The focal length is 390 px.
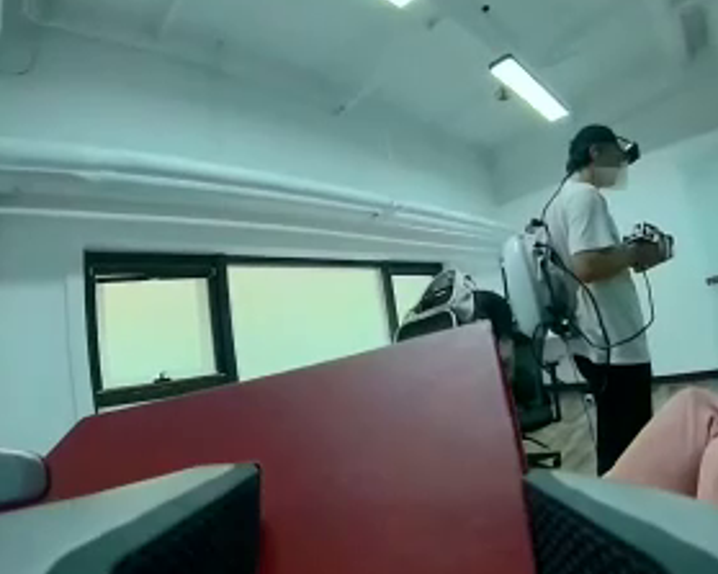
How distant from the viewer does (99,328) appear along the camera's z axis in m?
2.166

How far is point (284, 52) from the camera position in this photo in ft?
8.937

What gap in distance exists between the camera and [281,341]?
299.0 centimetres

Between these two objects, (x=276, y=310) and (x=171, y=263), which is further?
(x=276, y=310)

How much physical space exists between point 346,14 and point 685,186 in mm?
3509

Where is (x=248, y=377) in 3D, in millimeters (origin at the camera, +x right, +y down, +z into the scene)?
(-806, 650, 2741)

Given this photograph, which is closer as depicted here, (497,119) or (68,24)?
(68,24)

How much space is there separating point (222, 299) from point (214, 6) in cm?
199.7

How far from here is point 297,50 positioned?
2724mm

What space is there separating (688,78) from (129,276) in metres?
5.245

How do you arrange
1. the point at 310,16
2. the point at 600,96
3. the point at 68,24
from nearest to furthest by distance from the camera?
the point at 68,24
the point at 310,16
the point at 600,96

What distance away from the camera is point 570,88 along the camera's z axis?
3536 millimetres

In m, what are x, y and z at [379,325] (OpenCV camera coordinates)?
(0.195, 0.372, 3.709)

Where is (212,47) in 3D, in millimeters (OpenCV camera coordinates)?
(-1082, -1722, 2486)

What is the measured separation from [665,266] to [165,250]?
4.389 meters

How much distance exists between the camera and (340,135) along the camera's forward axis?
320.4cm

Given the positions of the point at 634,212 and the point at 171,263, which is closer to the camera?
the point at 171,263

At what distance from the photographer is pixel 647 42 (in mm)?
2756

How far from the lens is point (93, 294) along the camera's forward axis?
2162mm

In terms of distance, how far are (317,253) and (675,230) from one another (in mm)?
3475

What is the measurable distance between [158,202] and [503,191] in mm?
3949

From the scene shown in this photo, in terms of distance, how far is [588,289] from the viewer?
3.955ft

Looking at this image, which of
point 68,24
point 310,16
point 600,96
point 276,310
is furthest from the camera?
point 600,96
